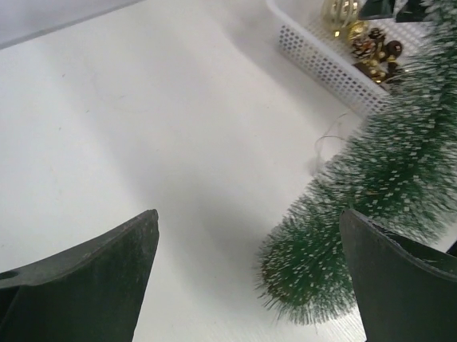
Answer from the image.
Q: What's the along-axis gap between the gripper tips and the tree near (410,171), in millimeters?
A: 53
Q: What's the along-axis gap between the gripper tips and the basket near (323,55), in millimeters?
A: 401
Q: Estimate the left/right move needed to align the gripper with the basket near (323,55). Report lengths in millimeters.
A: right: 120
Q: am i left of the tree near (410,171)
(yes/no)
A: Yes.
